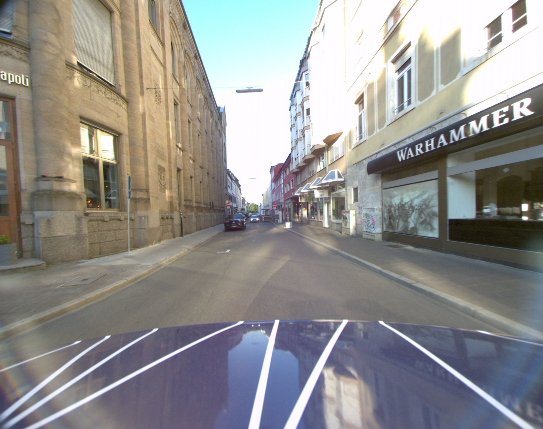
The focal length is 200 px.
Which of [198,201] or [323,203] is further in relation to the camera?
[198,201]

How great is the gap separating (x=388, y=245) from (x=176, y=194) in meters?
13.2

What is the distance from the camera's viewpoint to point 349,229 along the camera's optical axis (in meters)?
11.6

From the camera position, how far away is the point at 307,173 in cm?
2178

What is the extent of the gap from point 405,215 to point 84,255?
11.9 m

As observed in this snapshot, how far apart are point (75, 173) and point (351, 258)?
34.5 feet

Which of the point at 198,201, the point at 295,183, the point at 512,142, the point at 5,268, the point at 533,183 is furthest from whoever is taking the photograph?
the point at 295,183

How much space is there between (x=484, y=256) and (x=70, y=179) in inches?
514

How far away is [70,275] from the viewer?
594cm

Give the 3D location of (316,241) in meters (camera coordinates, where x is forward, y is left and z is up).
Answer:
(11.08, -2.54, -1.50)

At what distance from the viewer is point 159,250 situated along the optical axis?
994 cm

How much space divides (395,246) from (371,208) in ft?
7.46

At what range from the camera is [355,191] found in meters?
11.7

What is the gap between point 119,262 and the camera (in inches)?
297

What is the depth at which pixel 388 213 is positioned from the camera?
8.70m

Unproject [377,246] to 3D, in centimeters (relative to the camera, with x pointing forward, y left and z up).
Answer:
(860, -464, -138)

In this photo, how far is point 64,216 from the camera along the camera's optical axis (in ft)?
22.8

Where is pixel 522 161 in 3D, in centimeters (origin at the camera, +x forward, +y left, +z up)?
(419, -539, 113)

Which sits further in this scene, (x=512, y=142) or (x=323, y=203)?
(x=323, y=203)

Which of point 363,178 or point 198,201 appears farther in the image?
point 198,201

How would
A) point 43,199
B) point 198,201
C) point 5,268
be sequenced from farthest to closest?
point 198,201, point 43,199, point 5,268

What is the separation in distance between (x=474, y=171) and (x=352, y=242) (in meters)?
5.68

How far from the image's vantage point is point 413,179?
23.5ft
